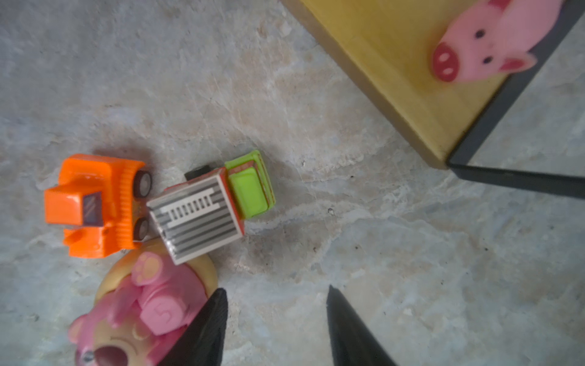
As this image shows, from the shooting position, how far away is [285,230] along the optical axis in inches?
4.94

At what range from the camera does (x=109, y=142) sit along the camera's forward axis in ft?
0.339

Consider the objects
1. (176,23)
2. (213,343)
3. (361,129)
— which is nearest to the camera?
(213,343)

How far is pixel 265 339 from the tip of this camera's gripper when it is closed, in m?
0.064

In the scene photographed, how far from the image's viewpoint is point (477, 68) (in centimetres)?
9.3

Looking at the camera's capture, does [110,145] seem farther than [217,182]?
Yes

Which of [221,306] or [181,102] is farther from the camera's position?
[181,102]

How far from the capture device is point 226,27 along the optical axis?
102 millimetres

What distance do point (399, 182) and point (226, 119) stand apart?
4.42 inches

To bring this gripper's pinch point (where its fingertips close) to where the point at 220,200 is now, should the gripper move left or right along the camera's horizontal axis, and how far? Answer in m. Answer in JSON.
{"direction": "left", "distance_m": 0.021}

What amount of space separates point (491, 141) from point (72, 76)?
0.796ft

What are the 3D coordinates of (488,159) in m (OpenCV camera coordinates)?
(0.143, -0.015, 0.138)

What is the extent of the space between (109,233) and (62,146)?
0.162ft

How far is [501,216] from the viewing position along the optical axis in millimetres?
148

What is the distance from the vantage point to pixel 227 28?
4.01 inches

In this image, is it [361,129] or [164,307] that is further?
[361,129]

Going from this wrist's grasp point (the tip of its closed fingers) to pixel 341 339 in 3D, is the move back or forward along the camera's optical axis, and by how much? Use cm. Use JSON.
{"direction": "back", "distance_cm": 1.9}

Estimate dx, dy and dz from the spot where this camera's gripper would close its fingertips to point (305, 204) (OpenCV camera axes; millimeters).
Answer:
(18, -38, 30)

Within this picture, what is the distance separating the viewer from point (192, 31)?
10.0 centimetres

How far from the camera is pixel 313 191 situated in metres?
0.124

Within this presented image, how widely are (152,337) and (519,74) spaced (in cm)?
22.6

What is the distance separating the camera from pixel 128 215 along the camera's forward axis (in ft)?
0.312

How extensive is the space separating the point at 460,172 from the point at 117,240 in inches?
7.07

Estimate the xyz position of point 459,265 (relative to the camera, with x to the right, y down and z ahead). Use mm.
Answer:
(135, 57, 151)

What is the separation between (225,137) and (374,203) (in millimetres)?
99

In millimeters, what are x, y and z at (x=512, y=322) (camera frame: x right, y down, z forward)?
(195, 107, 169)

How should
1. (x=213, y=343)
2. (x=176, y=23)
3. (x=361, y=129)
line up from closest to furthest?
(x=213, y=343) < (x=176, y=23) < (x=361, y=129)
